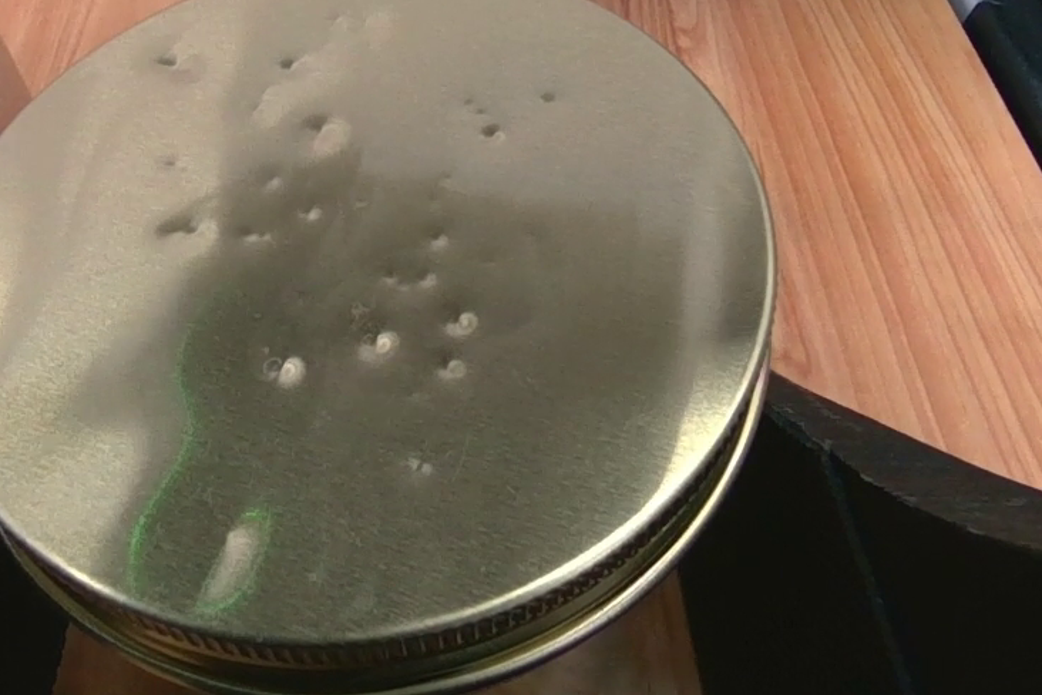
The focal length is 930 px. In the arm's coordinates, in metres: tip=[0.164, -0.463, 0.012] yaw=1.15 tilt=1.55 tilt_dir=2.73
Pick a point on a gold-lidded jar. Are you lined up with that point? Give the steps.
Gold-lidded jar: at (356, 275)
Where the gripper would land if it went straight down: (381, 339)
Gap right in the picture ≈ 0.006 m (measured parallel to the ground, though from here the point appears left of the landing spot)
Gap up in the picture ≈ -0.028 m (measured parallel to the ground, though from here the point appears above the landing spot)
Picture right, in the arm's axes = (cos(yaw), sin(yaw)) = (cos(1.15), sin(1.15)) = (0.408, 0.913)
Picture up, in the arm's axes = (-sin(yaw), cos(yaw)) = (-0.913, 0.408)
Move = gap right * picture right + gap up * picture up = 0.006 * (0.408, 0.913) + (-0.028) * (-0.913, 0.408) = (0.028, -0.006) m
New position = tip + move = (0.164, -0.463) + (0.028, -0.006) = (0.192, -0.469) m
Distance to move = sqrt(0.028^2 + (-0.006)^2) = 0.029 m
Lined up (within 0.02 m)? 0.029 >= 0.02, so no
